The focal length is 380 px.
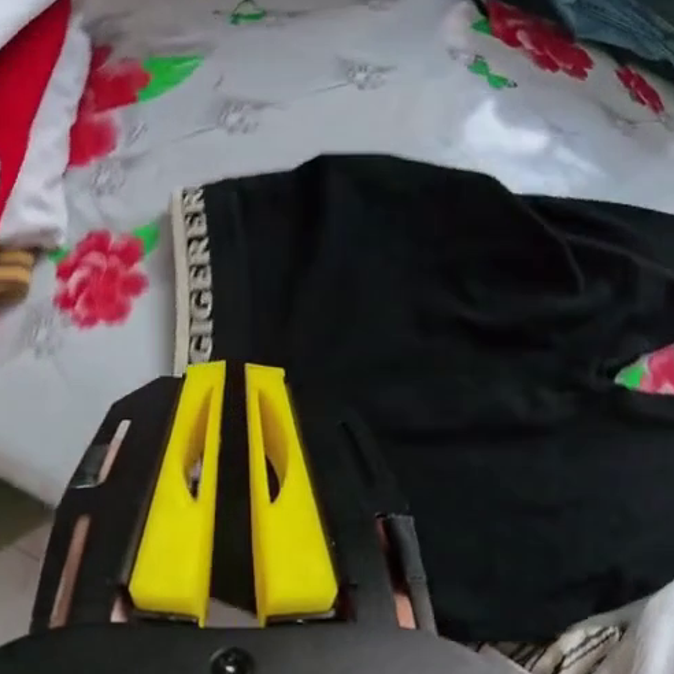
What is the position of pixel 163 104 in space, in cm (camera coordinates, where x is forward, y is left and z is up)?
(28.2, 14.0, 20.9)

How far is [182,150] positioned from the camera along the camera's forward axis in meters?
0.274

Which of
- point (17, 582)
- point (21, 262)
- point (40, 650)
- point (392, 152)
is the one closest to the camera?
point (40, 650)

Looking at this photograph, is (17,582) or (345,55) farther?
(17,582)

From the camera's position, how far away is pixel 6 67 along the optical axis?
178 millimetres

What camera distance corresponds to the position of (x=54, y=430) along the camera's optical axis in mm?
216

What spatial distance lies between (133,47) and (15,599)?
1617mm

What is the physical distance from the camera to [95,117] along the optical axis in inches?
10.74

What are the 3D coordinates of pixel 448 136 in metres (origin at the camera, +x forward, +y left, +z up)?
(0.304, -0.101, 0.168)

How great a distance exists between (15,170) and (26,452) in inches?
8.49

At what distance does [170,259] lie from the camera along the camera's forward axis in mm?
255

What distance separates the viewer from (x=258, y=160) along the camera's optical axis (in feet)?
0.914

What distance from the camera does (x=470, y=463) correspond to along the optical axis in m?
0.246

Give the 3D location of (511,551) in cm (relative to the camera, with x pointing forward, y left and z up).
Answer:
(23.8, -13.2, -14.5)

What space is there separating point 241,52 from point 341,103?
0.112 meters

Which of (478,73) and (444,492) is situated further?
(478,73)

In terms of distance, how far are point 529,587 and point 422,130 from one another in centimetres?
36.0

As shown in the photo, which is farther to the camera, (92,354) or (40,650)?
(92,354)

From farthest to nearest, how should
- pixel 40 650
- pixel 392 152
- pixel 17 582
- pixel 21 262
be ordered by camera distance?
pixel 17 582
pixel 392 152
pixel 21 262
pixel 40 650

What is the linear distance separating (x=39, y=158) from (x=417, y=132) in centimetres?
30.6

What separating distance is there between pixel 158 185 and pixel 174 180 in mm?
14

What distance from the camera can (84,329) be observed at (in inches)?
9.22

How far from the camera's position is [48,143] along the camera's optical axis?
22.9 cm
